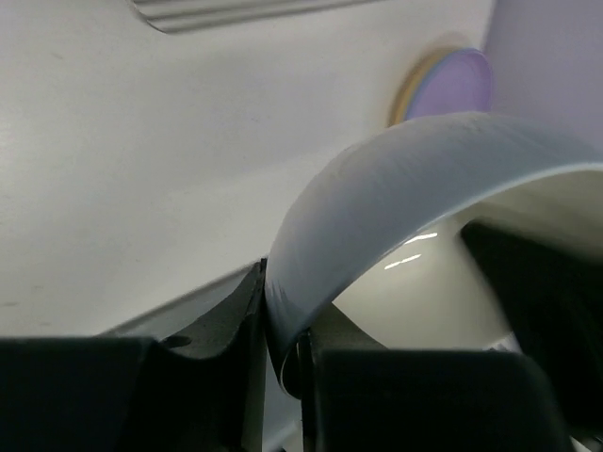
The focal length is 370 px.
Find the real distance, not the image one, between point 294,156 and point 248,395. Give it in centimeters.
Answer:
around 40.0 centimetres
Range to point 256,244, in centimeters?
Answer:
around 49.6 centimetres
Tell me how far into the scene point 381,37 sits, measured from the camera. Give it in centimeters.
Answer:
around 45.4 centimetres
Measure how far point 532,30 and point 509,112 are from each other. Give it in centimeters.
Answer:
around 12.9 centimetres
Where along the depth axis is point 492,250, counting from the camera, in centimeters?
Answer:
around 15.1 centimetres
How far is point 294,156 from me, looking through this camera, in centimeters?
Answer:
around 46.2 centimetres
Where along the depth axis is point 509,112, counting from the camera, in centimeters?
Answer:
around 64.6 centimetres
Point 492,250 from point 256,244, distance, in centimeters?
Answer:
around 37.2 centimetres
